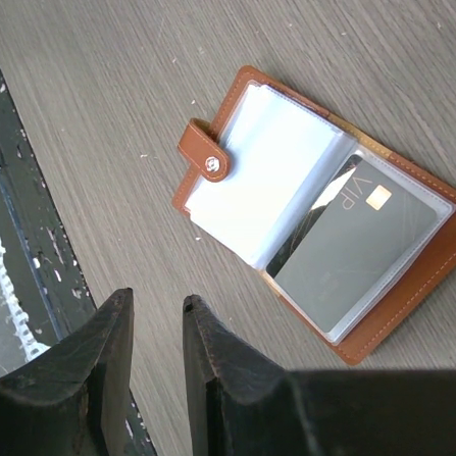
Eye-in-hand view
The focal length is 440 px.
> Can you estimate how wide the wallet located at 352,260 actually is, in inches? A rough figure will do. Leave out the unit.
4
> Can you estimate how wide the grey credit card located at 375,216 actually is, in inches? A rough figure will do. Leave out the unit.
2
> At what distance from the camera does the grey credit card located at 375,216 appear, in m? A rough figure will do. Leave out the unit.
0.23
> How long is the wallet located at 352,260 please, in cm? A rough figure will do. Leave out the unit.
15
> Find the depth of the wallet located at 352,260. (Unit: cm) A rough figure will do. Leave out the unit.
24
